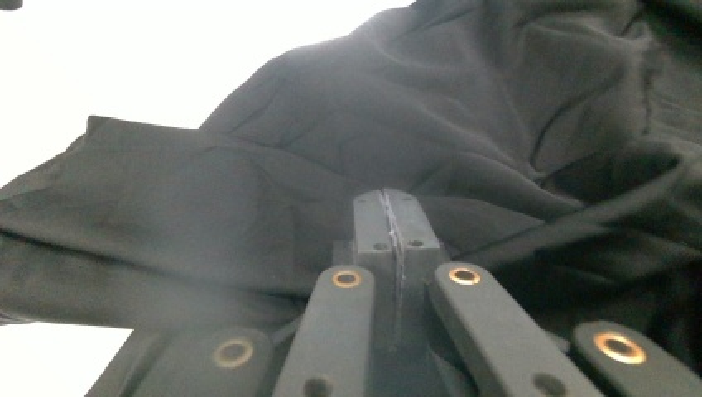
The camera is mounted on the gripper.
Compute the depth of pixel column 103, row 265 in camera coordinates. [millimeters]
~159 mm

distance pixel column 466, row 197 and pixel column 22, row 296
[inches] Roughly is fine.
~7 in

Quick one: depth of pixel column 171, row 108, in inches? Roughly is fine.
~8 in

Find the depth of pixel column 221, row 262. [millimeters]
~148 mm

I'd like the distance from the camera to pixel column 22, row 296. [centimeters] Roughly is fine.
~14 cm

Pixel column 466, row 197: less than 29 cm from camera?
Yes

